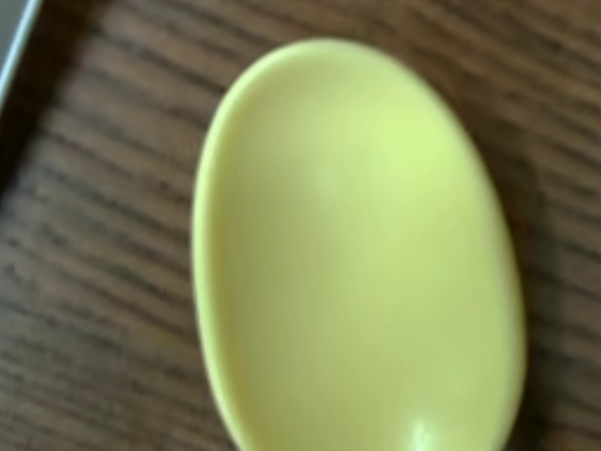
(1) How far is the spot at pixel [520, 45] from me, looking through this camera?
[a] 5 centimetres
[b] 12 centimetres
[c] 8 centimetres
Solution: c
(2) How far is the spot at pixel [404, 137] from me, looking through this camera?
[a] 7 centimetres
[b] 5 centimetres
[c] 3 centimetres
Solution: a
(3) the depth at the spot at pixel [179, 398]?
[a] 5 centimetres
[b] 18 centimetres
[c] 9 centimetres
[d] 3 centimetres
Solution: c
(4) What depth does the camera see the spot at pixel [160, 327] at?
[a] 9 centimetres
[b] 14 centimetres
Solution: a
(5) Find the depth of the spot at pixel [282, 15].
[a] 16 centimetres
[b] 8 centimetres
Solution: b
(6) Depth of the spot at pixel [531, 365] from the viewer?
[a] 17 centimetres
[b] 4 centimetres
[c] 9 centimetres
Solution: c
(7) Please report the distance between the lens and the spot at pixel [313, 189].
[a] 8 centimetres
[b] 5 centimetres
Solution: a
